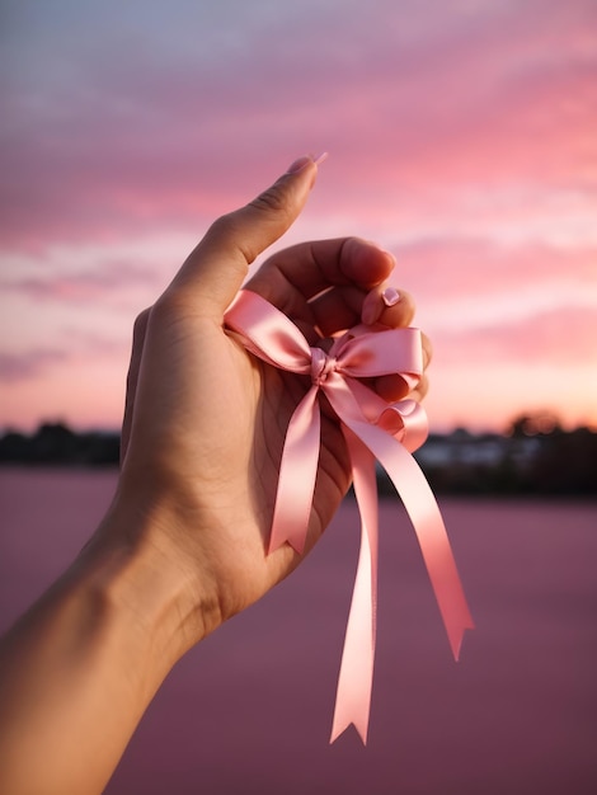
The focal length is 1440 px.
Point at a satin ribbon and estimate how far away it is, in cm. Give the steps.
Pixel: (362, 446)
Edge pixels: (255, 293), (366, 739)
Size in pixels = sqrt((366 - 255)^2 + (739 - 293)^2) = 460 px
Physical size: about 16.5 cm
Distance = focal length * physical size / size in pixels = 1440 * 16.5 / 460 = 51.7 cm
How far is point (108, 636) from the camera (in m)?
0.439
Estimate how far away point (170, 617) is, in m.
0.466
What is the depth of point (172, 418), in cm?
48.3
